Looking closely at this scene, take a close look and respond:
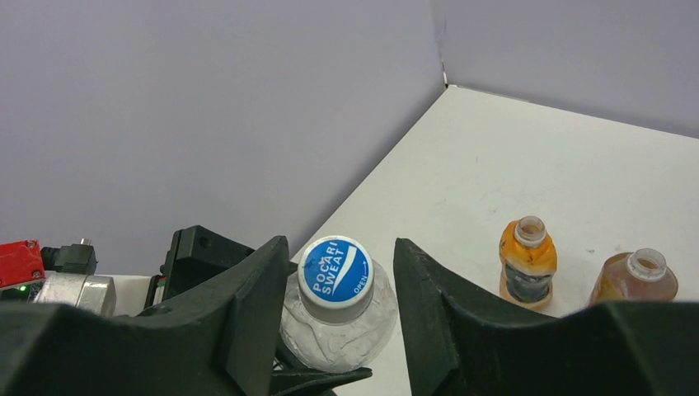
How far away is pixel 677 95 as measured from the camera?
57.7cm

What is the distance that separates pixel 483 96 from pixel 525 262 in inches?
21.85

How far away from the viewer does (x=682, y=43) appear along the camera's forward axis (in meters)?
0.521

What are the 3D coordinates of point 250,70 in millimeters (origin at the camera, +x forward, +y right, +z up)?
(550, -148, 196)

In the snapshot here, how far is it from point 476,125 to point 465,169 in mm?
129

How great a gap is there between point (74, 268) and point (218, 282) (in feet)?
0.348

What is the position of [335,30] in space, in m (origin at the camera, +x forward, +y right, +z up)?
(0.627, -0.021, 0.293)

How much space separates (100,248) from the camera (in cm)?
49.8

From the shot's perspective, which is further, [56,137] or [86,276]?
[56,137]

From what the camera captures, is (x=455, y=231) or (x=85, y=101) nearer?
(x=85, y=101)

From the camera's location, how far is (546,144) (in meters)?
0.699

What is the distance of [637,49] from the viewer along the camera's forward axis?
1.857ft

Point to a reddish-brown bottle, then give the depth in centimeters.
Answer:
(635,280), 36.6 centimeters

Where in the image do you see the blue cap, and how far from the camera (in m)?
[334, 268], 0.136 m

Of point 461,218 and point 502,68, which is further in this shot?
point 502,68

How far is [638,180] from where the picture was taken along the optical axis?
0.590 metres

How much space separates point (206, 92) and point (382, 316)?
1.473 ft

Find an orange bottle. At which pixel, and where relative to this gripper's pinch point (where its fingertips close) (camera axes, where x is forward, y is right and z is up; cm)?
(527, 264), offset (25.1, 20.7, -5.7)

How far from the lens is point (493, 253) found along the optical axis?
606 mm

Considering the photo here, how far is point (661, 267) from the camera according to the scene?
0.351 m
